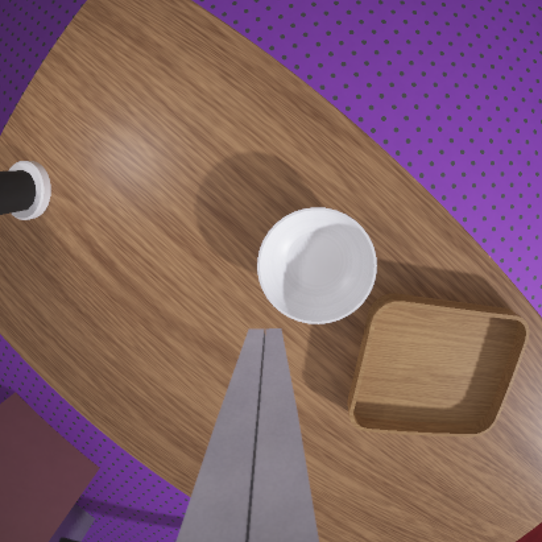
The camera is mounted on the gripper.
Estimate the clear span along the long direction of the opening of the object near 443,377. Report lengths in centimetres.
22 centimetres
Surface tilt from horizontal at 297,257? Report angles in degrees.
1 degree
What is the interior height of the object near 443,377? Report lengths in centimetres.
3 centimetres
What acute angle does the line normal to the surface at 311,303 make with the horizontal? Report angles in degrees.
43 degrees
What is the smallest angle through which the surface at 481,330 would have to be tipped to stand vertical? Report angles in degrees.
90 degrees
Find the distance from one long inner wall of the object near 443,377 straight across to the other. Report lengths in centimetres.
19 centimetres
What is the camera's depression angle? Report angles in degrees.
75 degrees
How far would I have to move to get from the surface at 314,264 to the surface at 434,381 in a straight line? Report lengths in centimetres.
25 centimetres
